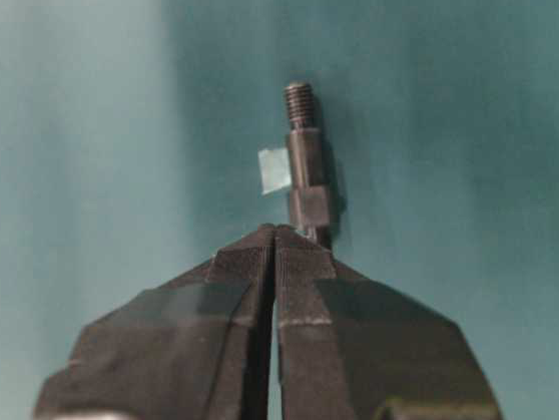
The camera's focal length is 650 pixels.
Query: Find the distance between the point at [47, 302] and the camera.
Result: Approximately 260 mm.
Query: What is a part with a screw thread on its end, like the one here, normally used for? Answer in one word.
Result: Fastening
Query: At what distance from the camera does the point at [213, 19] appear?
Result: Approximately 251 mm.
Query: What's the depth of the shaft at [305, 165] in this frame?
Result: Approximately 236 mm.
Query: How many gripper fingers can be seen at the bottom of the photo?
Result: There are two gripper fingers.
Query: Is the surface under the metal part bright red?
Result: No, it's blue-green.
